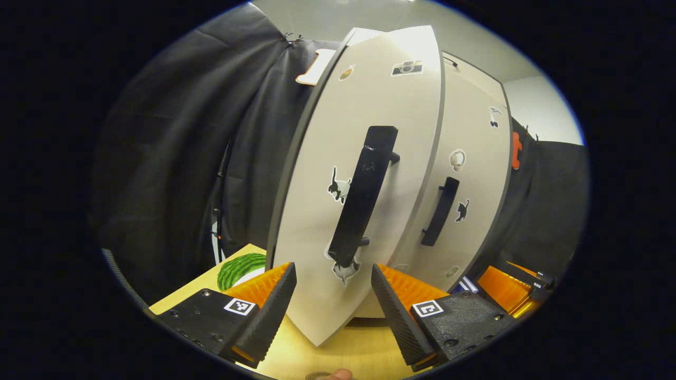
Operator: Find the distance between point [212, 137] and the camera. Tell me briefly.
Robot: The range from the camera to point [212, 137] is 46.1 centimeters.
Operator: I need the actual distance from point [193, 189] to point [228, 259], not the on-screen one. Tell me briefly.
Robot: The direct distance between point [193, 189] and point [228, 259] works out to 35.7 centimeters.
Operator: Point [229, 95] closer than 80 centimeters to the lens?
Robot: Yes
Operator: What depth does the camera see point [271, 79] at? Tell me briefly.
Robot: Along the camera's viewing axis, point [271, 79] is 58.8 centimeters out.
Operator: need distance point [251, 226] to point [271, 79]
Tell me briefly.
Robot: In the real scene, point [251, 226] and point [271, 79] are separated by 81.2 centimeters, point to point.
